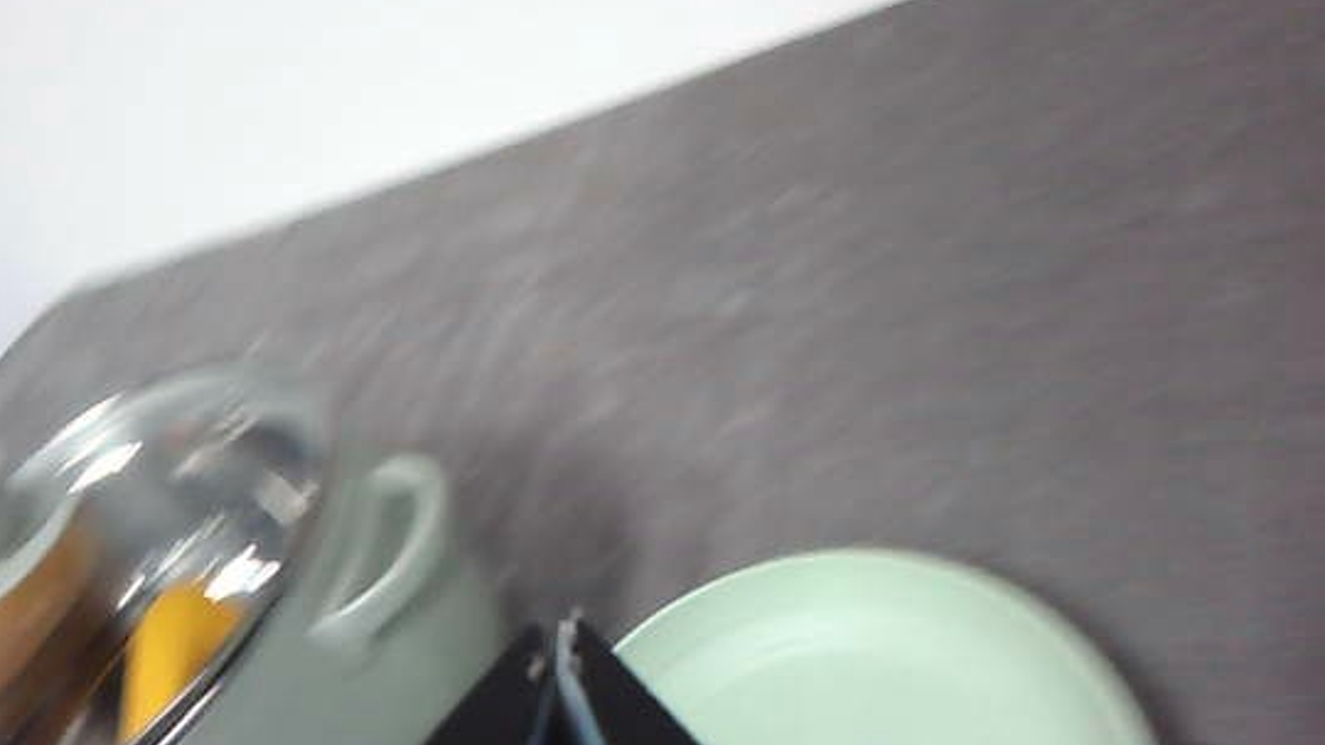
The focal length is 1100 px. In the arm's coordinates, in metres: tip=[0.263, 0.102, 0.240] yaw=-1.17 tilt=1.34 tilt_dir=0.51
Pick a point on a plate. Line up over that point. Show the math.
Plate: at (908, 704)
Spot straight below the gripper: below the picture
Error right in the picture: about 0.025 m
Error up in the picture: about 0.148 m
Picture right, in the arm's axes = (cos(yaw), sin(yaw)) = (cos(-1.17), sin(-1.17)) = (0.390, -0.921)
Picture up, in the arm's axes = (-sin(yaw), cos(yaw)) = (0.921, 0.390)
Move = error right * picture right + error up * picture up = 0.025 * (0.390, -0.921) + 0.148 * (0.921, 0.390) = (0.146, 0.035) m
Goal = tip + move = (0.263, 0.102) + (0.146, 0.035) = (0.409, 0.137) m
Length of the move = sqrt(0.146^2 + 0.035^2) = 0.150 m
Lined up before the move (within 0.02 m)? 0.150 >= 0.02, so no
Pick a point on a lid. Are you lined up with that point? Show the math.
Lid: at (82, 588)
Spot straight below the gripper: below the picture
Error right in the picture: about -0.290 m
Error up in the picture: about 0.260 m
Picture right, in the arm's axes = (cos(yaw), sin(yaw)) = (cos(-1.17), sin(-1.17)) = (0.390, -0.921)
Picture up, in the arm's axes = (-sin(yaw), cos(yaw)) = (0.921, 0.390)
Move = error right * picture right + error up * picture up = -0.290 * (0.390, -0.921) + 0.260 * (0.921, 0.390) = (0.126, 0.368) m
Goal = tip + move = (0.263, 0.102) + (0.126, 0.368) = (0.389, 0.470) m
Length of the move = sqrt(0.126^2 + 0.368^2) = 0.389 m
Lined up (within 0.02 m)? 0.389 >= 0.02, so no
